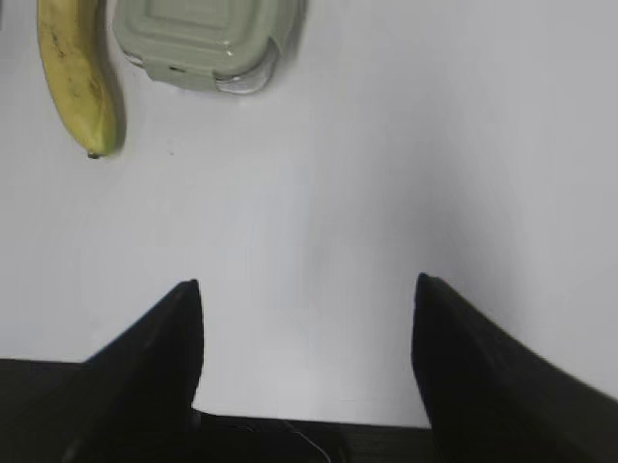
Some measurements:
### How far to the left or right of where the gripper is pointing is the banana (mm)?
left by 147

### Project the fingertip-to-banana vector onto the approach axis: how long is it (mm)? Leave out the unit.
229

